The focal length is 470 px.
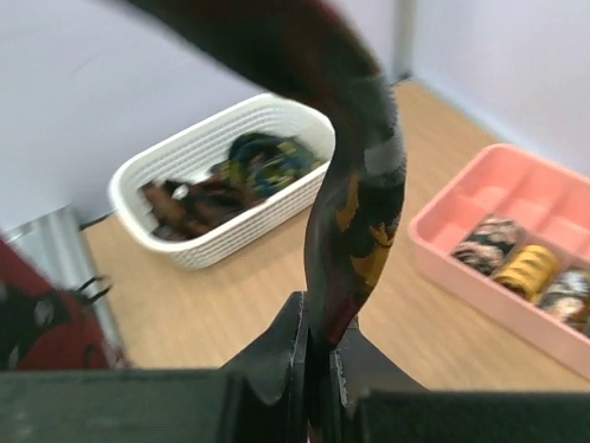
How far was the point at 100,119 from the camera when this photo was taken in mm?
773

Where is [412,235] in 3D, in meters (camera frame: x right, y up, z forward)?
(0.153, -0.018, 0.594)

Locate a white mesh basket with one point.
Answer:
(216, 238)

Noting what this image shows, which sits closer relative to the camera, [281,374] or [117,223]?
[281,374]

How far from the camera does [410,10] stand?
0.91 m

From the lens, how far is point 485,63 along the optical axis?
803mm

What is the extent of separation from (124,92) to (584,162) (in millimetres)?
735

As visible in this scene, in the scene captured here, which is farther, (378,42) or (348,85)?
(378,42)

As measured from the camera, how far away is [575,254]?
558 millimetres

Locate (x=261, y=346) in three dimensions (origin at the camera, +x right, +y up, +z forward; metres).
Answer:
(-0.007, -0.026, 0.095)

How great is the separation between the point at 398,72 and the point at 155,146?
54.6 centimetres

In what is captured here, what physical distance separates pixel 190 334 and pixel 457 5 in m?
0.70

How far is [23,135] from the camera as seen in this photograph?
732 millimetres

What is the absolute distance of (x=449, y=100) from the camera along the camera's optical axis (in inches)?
35.60

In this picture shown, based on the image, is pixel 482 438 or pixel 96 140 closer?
pixel 482 438

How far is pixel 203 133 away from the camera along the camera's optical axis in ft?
2.67

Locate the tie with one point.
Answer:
(358, 216)

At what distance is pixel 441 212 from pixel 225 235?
0.31 m

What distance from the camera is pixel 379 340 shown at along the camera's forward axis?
1.938ft
